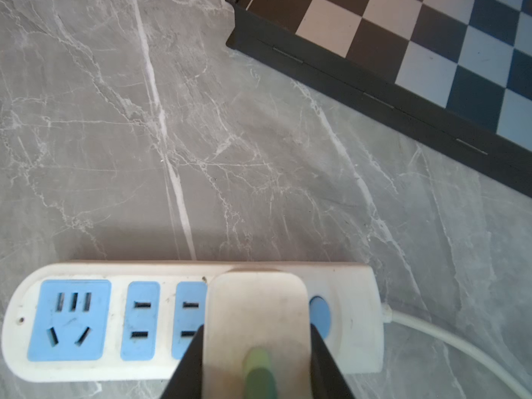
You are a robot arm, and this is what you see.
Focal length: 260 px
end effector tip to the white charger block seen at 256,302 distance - 1.1 in
